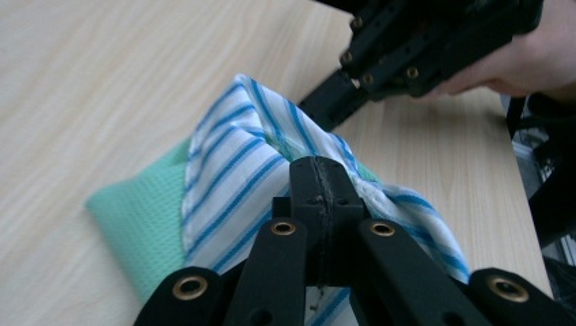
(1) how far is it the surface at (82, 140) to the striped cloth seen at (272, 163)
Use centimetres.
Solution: Around 13 cm.
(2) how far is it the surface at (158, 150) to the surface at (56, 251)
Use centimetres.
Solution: Around 7 cm.
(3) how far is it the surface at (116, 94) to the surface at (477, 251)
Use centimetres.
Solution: Around 26 cm.
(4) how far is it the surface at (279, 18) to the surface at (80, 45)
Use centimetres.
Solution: Around 17 cm.
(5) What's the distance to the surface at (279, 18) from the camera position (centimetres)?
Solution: Around 29 cm.
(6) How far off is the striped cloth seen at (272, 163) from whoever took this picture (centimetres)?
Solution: Around 12 cm.
